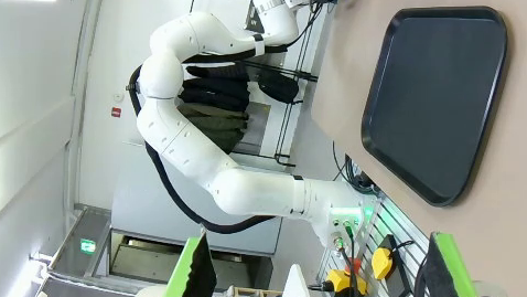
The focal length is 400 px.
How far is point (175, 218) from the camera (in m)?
4.198
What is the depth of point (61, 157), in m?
3.788
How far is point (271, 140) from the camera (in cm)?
451.6
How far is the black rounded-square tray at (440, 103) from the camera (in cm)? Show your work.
Real size ≈ 26.5 cm
Opposite edges: (409, 185), (458, 6)
Size in pixels = sqrt((458 - 409)^2 + (185 - 6)^2) = 186 px
Depth = focal length * real size / size in pixels = 400 * 26.5 / 186 = 57.0 cm
